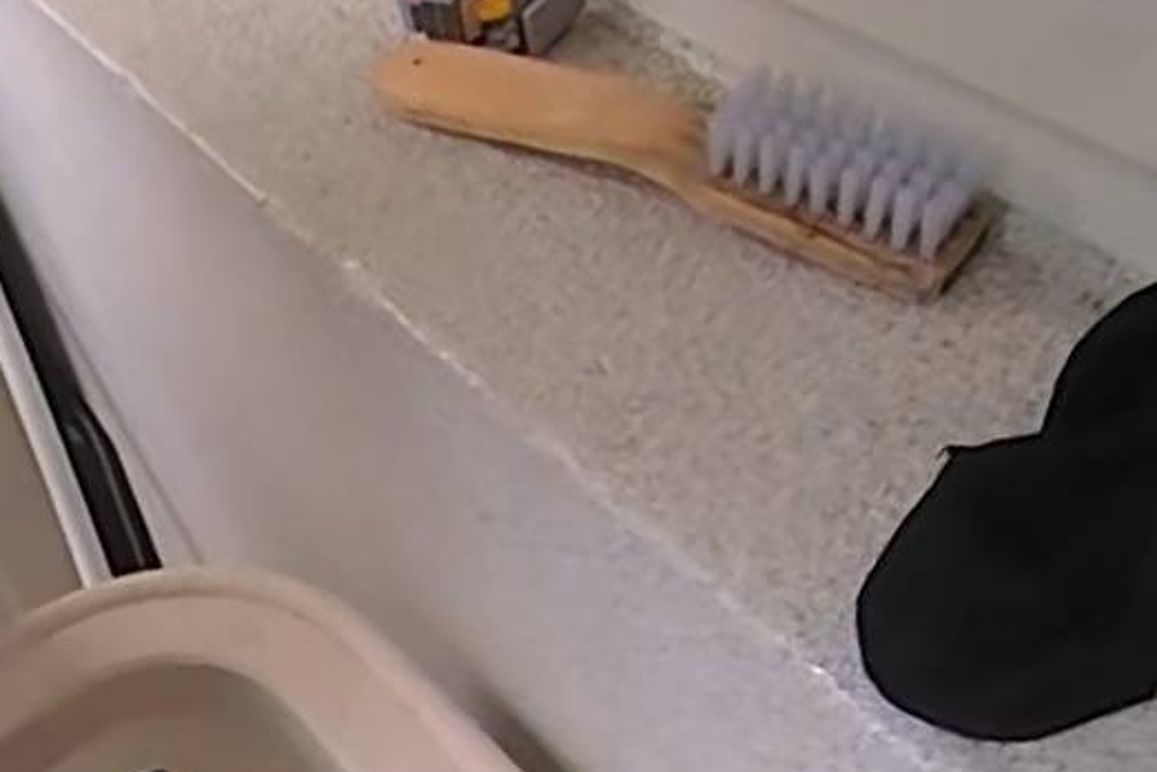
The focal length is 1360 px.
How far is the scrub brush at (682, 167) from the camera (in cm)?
40.1
